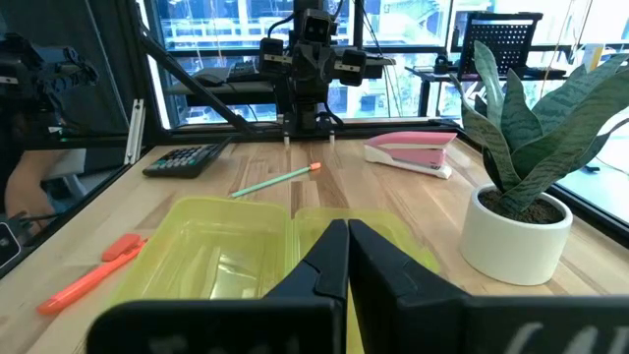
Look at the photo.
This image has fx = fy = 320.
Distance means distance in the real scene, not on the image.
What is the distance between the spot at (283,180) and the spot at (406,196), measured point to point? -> ~21.2cm
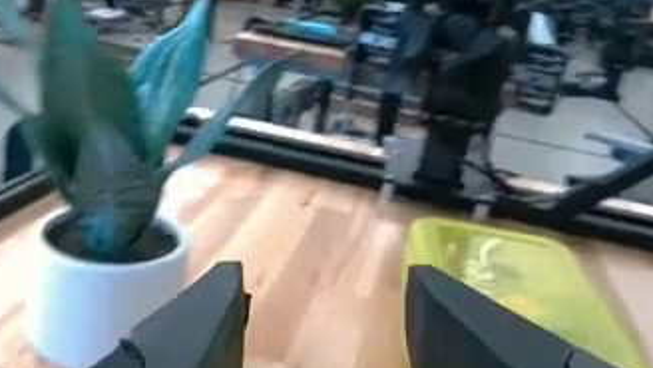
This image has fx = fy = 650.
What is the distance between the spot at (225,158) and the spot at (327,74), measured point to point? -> ~97.6cm
